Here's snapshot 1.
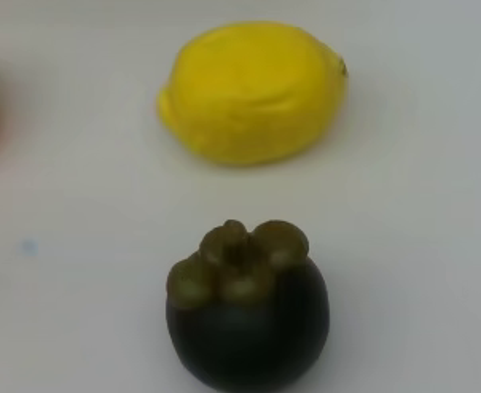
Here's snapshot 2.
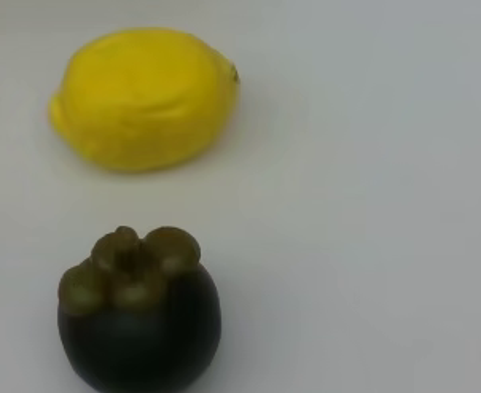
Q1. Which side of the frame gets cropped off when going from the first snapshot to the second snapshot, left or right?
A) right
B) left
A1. B)

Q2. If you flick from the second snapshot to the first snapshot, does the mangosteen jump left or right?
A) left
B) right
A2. B)

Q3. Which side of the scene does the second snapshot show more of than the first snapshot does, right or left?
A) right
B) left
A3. A)

